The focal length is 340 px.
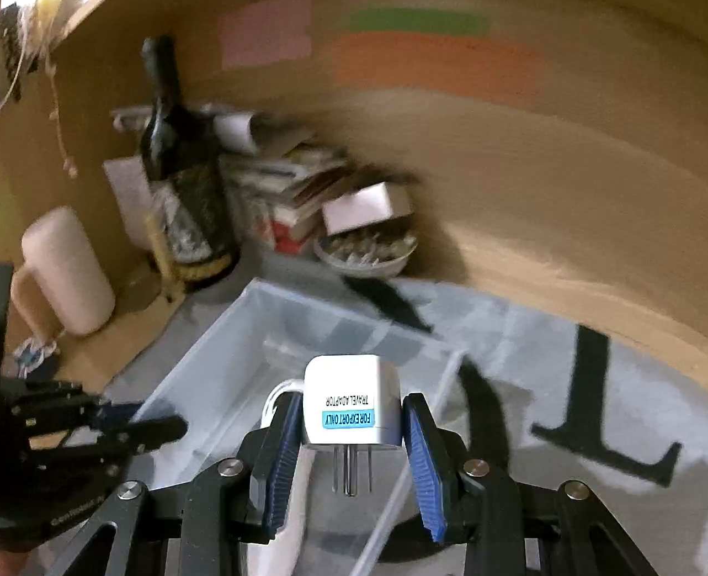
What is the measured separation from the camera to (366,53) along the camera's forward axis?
296mm

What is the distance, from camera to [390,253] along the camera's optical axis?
1.119ft

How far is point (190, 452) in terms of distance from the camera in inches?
8.54

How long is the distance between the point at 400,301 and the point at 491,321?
9.3 centimetres

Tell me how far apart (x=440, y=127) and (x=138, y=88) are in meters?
0.392

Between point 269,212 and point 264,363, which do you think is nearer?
point 264,363

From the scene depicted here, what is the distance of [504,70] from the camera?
24.4 cm

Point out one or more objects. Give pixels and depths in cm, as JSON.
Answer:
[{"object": "white travel adaptor", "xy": [350, 397], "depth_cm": 10.2}, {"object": "bin", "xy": [225, 363], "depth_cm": 23.8}]

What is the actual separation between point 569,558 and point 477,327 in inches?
10.97

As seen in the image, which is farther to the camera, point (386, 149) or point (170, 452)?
point (386, 149)

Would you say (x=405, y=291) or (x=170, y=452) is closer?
(x=170, y=452)

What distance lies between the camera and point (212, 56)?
0.369m

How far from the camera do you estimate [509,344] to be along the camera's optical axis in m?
0.292

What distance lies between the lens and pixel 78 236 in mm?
287

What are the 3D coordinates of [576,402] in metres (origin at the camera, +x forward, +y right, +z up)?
(0.239, 0.196, -0.095)

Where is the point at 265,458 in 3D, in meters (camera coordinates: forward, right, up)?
(0.077, -0.023, -0.043)

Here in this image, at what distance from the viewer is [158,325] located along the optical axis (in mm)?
345

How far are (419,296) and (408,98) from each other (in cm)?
20.7
